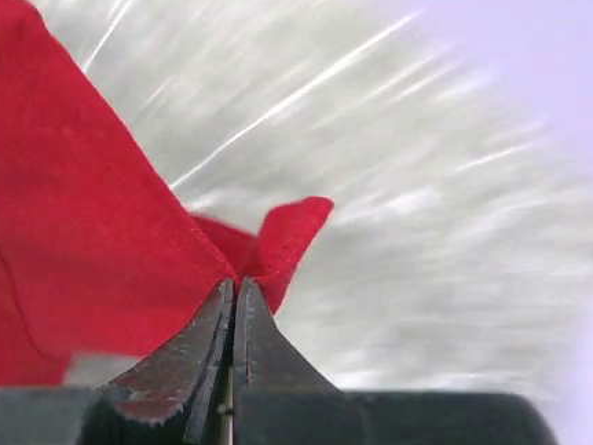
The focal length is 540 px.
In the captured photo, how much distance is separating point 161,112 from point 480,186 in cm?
32.1

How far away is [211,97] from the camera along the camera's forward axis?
49.0 centimetres

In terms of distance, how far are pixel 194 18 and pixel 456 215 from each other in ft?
1.03

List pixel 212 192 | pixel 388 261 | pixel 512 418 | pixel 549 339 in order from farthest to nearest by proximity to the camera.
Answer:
pixel 549 339 → pixel 388 261 → pixel 212 192 → pixel 512 418

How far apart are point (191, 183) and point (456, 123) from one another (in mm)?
275

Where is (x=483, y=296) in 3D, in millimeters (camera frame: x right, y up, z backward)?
(181, -72, -539)

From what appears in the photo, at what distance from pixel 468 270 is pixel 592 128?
0.575 ft

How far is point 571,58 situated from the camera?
47.8 centimetres

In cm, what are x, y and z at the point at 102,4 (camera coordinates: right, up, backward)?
(-17.5, 19.6, -47.5)

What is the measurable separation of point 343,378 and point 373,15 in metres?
0.35

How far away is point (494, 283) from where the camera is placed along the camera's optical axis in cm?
54.5

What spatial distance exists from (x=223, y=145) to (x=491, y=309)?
11.93 inches

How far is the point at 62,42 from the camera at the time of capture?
460mm

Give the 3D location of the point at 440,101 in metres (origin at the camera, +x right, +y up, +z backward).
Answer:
(0.145, 0.122, -0.558)

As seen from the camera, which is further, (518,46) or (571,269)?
(571,269)

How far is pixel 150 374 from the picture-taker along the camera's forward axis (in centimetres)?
8.3

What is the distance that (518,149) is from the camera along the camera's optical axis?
575 millimetres

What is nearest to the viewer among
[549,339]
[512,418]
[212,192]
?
[512,418]

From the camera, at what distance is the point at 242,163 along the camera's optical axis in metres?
0.49

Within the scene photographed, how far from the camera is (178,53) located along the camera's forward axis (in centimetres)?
48.8

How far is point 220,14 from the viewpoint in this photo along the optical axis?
0.51 metres

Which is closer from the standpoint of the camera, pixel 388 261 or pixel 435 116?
pixel 388 261

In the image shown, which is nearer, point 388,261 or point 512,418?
point 512,418
